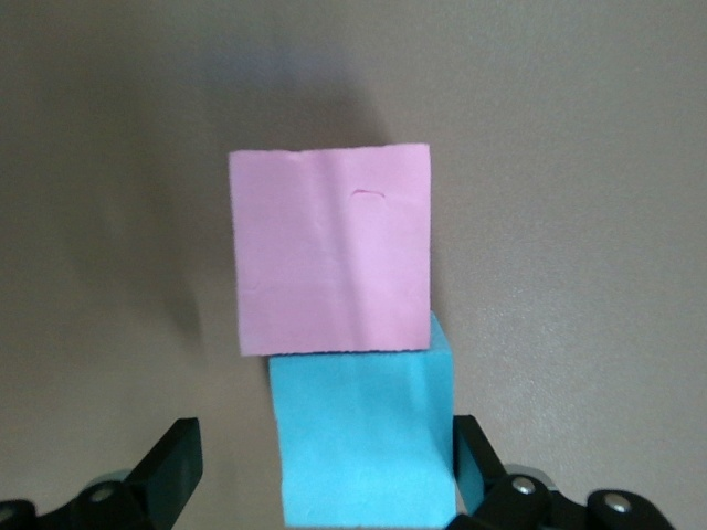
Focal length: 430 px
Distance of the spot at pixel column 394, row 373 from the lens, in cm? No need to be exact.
I'd estimate 14 cm.
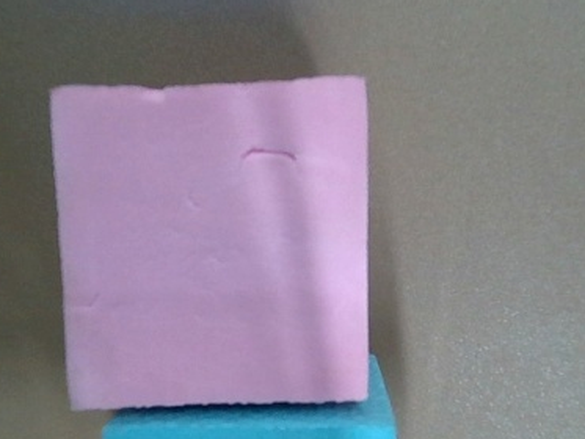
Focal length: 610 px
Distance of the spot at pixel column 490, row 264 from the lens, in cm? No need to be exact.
I'd estimate 17 cm.
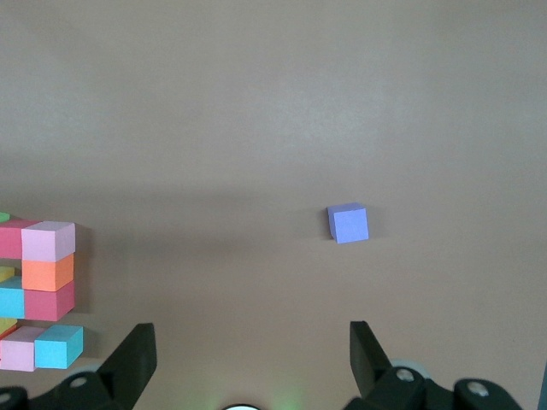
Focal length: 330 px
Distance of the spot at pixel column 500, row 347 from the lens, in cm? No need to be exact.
I'd estimate 72 cm.
